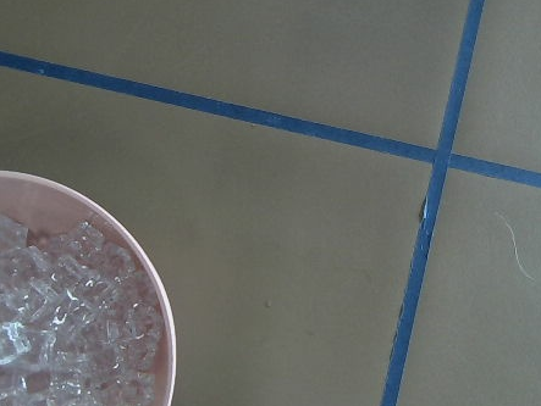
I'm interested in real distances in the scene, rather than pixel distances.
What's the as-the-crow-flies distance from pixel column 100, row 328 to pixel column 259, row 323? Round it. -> 10 centimeters
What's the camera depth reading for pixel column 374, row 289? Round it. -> 39 centimeters
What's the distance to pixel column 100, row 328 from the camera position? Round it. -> 35 centimeters
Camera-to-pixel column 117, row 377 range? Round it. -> 35 centimeters
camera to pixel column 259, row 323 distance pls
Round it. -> 39 centimeters
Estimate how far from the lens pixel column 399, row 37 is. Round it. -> 40 centimeters
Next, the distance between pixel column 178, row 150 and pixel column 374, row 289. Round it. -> 17 centimeters
